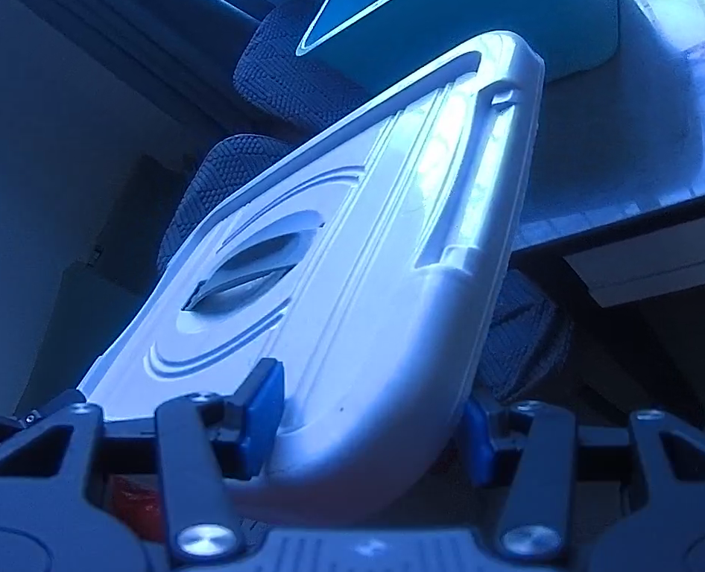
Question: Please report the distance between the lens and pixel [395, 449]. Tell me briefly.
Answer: Somewhere near 0.110 meters.

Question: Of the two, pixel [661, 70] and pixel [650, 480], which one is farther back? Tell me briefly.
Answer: That would be pixel [661, 70].

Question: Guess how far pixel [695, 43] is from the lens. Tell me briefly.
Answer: Around 0.343 meters.

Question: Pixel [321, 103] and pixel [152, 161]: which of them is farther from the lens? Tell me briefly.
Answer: Farther: pixel [152, 161]

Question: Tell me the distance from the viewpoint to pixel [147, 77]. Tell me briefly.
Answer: About 1.319 meters from the camera.

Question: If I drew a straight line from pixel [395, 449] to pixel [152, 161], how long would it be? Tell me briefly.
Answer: 1.661 meters

